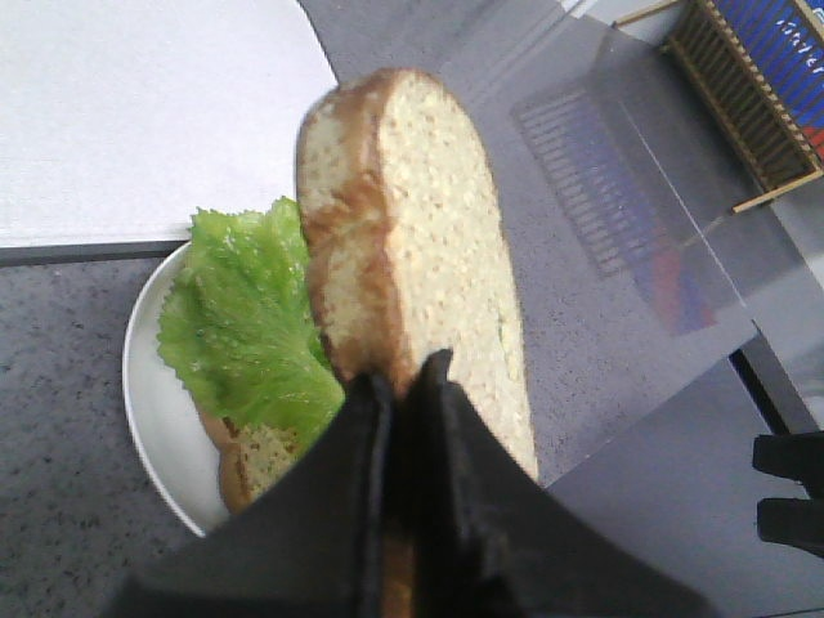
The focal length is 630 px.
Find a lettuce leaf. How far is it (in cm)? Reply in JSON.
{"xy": [238, 337], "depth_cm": 28.6}
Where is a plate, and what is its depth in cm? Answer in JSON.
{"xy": [178, 456], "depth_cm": 27.5}
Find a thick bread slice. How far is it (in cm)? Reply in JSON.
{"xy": [410, 273], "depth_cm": 11.9}
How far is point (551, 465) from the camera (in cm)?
45.2
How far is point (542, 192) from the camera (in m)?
0.67
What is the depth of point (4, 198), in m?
0.28
